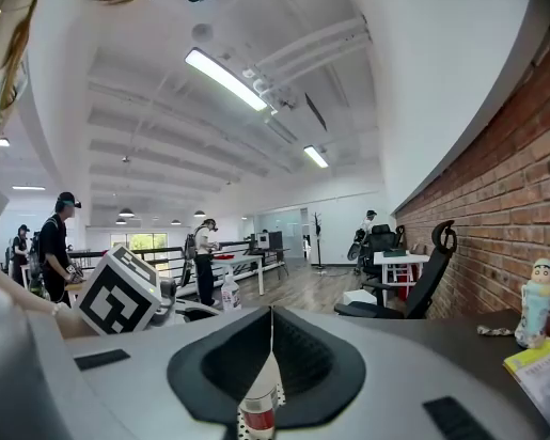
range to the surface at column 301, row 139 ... 9.2 feet
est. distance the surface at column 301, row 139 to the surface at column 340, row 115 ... 3.0 feet
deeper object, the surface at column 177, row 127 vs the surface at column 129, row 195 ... the surface at column 129, row 195
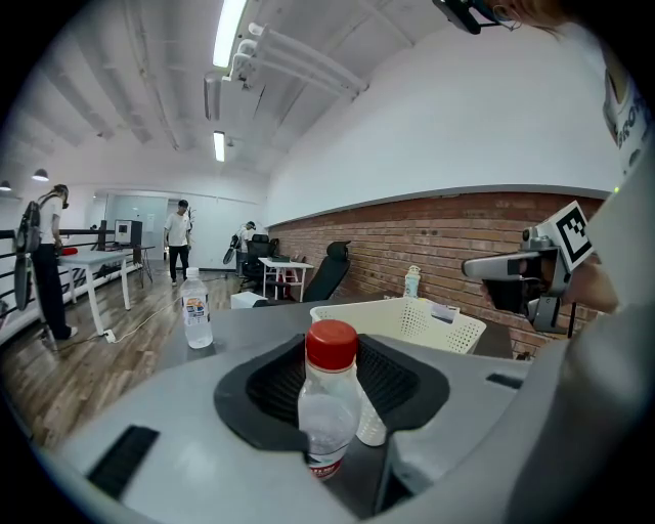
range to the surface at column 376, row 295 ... 3.2 feet
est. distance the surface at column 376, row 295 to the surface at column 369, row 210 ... 2.5 feet
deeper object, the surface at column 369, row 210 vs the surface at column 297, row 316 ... the surface at column 369, row 210
